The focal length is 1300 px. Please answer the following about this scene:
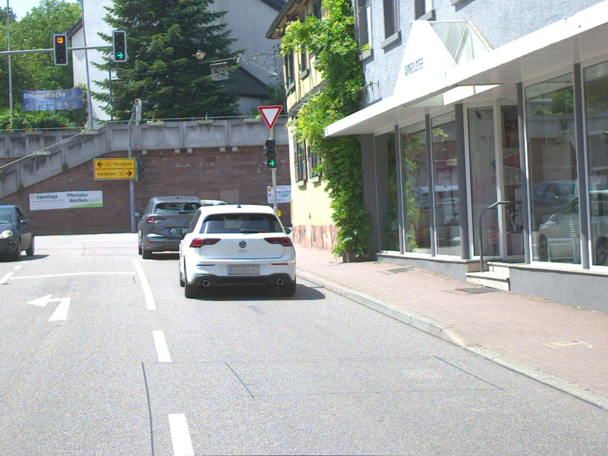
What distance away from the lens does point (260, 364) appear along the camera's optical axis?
1231 centimetres

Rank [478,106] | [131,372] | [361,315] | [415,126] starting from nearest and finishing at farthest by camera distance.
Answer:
1. [131,372]
2. [361,315]
3. [478,106]
4. [415,126]

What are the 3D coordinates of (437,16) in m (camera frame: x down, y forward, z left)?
(-3.38, 21.00, -2.16)

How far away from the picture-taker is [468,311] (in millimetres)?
16054

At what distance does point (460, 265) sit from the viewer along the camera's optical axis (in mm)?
21048

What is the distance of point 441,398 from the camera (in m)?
10.1

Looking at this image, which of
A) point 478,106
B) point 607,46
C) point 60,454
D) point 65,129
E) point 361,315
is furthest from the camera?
point 65,129

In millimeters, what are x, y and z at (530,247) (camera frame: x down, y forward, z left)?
(309, 20170, -3503)

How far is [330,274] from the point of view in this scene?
2414 cm

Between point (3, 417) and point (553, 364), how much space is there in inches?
196

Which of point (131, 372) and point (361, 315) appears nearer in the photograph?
point (131, 372)

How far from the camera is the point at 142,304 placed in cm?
1920

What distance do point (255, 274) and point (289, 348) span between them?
6.10 m

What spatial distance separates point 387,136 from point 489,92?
803 cm

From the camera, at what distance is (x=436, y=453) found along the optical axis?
7888 millimetres

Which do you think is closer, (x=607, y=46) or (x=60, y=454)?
(x=60, y=454)

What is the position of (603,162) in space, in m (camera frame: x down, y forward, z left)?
(-0.76, 15.22, -3.49)

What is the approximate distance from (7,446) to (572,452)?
11.5ft

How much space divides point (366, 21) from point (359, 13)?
34cm

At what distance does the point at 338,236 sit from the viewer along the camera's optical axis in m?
32.9

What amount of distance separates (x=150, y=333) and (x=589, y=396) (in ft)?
21.5

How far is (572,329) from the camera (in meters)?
13.8

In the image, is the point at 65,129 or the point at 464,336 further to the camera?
the point at 65,129
